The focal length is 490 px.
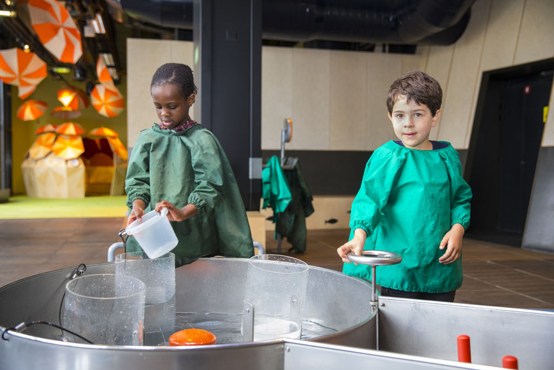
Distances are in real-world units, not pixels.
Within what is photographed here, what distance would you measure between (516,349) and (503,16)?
19.3 ft

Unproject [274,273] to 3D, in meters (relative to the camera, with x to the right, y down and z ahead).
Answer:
(-0.01, 0.15, 0.82)

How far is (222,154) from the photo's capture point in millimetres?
1351

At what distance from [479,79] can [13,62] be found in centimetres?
671

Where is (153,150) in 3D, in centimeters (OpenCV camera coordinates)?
(-32, -9, 125)

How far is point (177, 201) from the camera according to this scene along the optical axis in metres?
1.22

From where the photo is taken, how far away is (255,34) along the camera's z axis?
383cm

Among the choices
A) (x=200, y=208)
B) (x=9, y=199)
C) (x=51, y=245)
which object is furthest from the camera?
(x=9, y=199)

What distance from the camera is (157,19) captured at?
5430 millimetres

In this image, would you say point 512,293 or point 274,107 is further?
point 274,107

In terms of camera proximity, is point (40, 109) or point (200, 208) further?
point (40, 109)

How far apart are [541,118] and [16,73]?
7418mm

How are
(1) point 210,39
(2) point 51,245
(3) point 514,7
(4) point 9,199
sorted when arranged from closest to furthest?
(1) point 210,39 → (2) point 51,245 → (3) point 514,7 → (4) point 9,199

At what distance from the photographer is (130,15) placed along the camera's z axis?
556 cm

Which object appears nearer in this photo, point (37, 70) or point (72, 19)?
point (72, 19)

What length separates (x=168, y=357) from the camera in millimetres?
572

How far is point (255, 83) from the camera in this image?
3873 millimetres

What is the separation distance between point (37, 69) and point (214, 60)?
5.18 meters

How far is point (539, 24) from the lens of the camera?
205 inches

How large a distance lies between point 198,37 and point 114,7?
3.07 m

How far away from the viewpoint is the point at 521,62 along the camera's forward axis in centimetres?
541

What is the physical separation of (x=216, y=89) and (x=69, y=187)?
26.7ft

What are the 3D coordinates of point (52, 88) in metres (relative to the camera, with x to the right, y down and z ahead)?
(-6.38, -2.76, 13.83)
